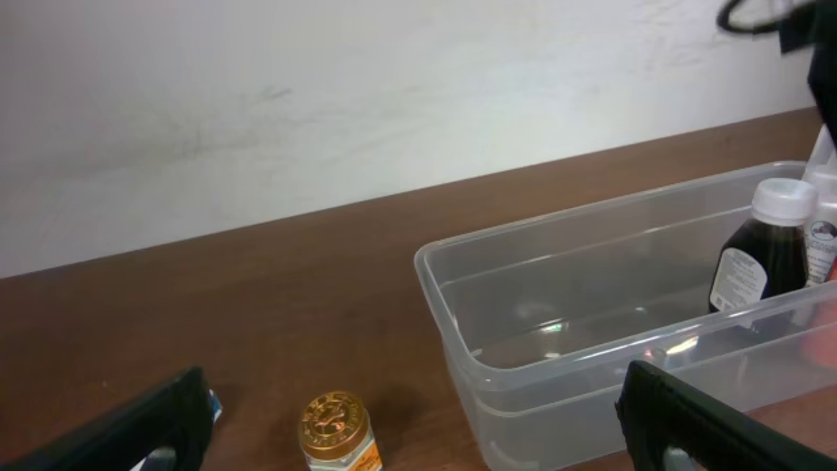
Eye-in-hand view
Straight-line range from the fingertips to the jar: 159 mm.
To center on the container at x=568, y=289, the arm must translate right.
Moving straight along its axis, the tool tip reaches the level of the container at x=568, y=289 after 215 mm.
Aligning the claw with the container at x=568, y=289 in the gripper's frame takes 119 mm right and 115 mm down.
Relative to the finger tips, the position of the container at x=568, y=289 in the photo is higher.
